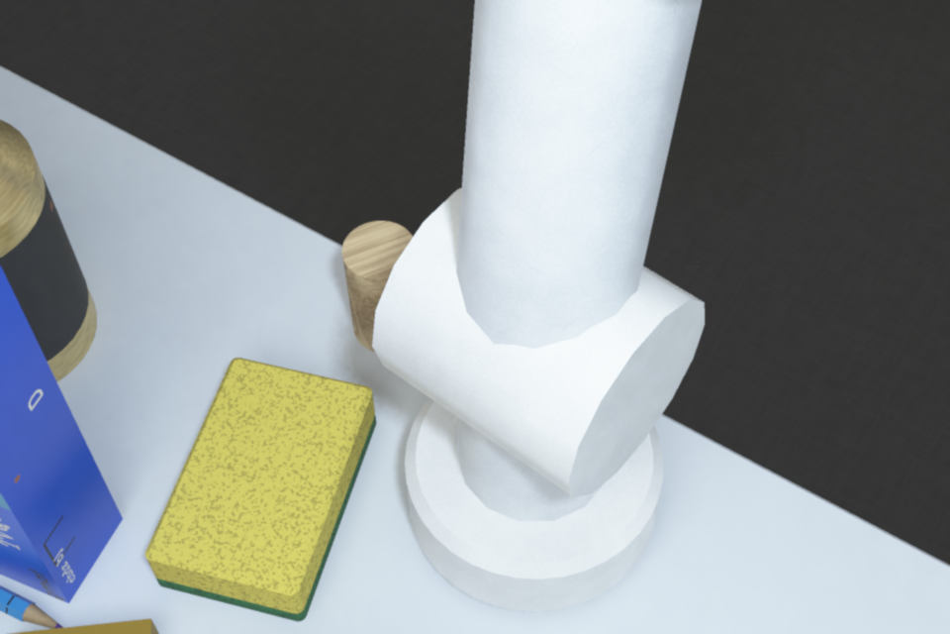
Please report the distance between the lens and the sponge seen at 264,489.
49.4 cm
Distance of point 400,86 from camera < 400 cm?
yes
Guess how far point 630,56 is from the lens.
31.4 cm
